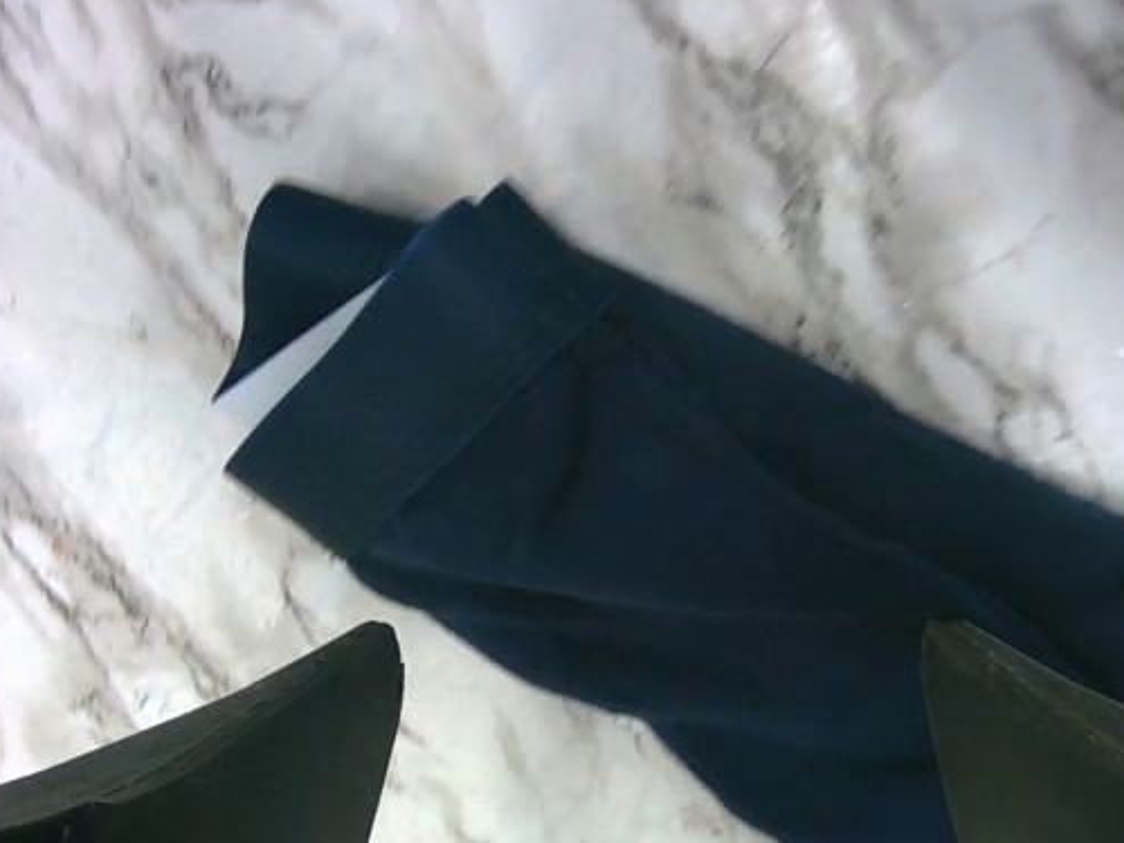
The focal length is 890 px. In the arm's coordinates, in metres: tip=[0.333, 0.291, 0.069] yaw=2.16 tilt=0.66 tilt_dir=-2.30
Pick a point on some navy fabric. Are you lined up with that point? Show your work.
Navy fabric: pixel (680, 524)
Spot straight below the gripper: (688, 592)
Offset right in the picture: about -0.002 m
Offset up in the picture: about 0.013 m
Picture right, in the arm's axes = (cos(yaw), sin(yaw)) = (cos(2.16), sin(2.16)) = (-0.556, 0.831)
Picture up, in the arm's axes = (-sin(yaw), cos(yaw)) = (-0.831, -0.556)
Move = offset right * picture right + offset up * picture up = -0.002 * (-0.556, 0.831) + 0.013 * (-0.831, -0.556) = (-0.010, -0.009) m
Target = tip + move = (0.333, 0.291) + (-0.010, -0.009) = (0.323, 0.282) m
Length of the move = sqrt((-0.010)^2 + (-0.009)^2) = 0.013 m
Lined up (within 0.02 m)? 0.013 < 0.02, so yes
